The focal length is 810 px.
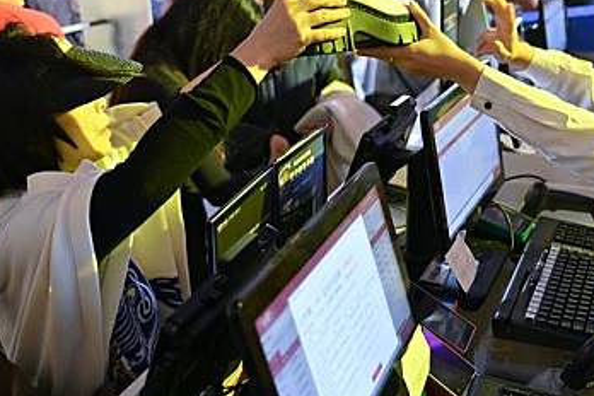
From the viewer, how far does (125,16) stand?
15.2 ft

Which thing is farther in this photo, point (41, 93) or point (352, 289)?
point (41, 93)

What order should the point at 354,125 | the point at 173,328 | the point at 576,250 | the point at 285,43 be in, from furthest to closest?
1. the point at 354,125
2. the point at 576,250
3. the point at 285,43
4. the point at 173,328

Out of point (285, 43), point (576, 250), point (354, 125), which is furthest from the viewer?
point (354, 125)

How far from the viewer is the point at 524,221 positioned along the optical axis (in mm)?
2001

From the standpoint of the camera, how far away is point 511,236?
1913 millimetres

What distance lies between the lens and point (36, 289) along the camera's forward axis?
134 cm

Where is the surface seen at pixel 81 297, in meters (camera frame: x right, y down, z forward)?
(-0.35, 0.16, 1.35)

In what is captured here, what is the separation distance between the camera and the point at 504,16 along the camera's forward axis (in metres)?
1.77

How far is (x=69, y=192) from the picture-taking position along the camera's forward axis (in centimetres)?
132

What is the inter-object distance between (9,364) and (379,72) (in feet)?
9.28

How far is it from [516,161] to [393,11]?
1.28 meters

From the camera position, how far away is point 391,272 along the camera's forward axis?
3.93ft

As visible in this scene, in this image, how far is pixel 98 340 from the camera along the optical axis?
4.50 ft

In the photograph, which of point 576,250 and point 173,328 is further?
point 576,250

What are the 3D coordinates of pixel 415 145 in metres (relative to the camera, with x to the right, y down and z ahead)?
(0.26, -0.11, 1.73)

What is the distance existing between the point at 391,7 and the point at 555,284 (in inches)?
27.4

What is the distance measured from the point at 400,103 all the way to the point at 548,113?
13.7 inches

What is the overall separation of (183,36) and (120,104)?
34 centimetres

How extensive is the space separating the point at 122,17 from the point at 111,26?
9 cm

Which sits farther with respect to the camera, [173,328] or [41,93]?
[41,93]

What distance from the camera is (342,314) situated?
3.31 ft

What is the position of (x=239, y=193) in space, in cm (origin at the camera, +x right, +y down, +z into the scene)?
(-8, -1, 112)
